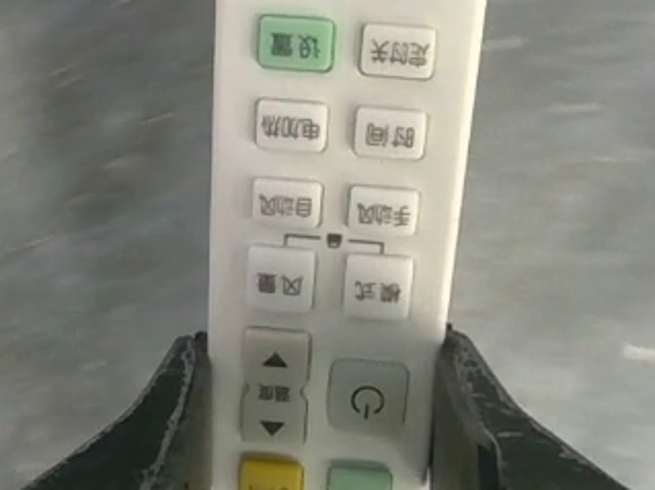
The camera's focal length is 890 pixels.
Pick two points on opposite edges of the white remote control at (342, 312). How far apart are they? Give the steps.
Real span ≈ 3.4 cm
Opposite edges: (210, 303), (446, 320)
Span in pixels = √((446 - 210)² + (320 - 303)²) = 237 px
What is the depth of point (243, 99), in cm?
11.7
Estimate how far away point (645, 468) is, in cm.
25.6
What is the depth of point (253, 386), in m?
0.130
